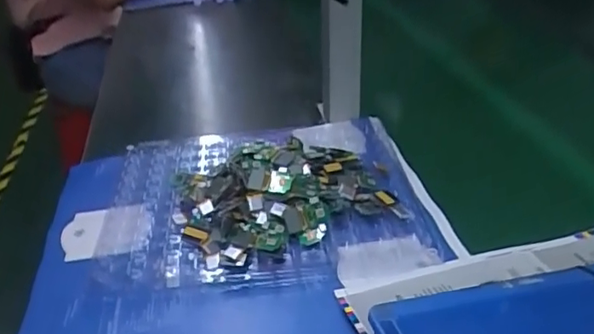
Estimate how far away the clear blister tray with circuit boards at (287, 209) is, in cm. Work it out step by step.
Endpoints: (101, 235), (419, 204)
Actual span ≈ 30.7 cm
Apparent span = √((419 - 101)² + (235 - 204)²) = 320 px
Focal length ≈ 570 px
Depth = focal length × actual span / apparent span = 570 × 30.7 / 320 = 54.7 cm
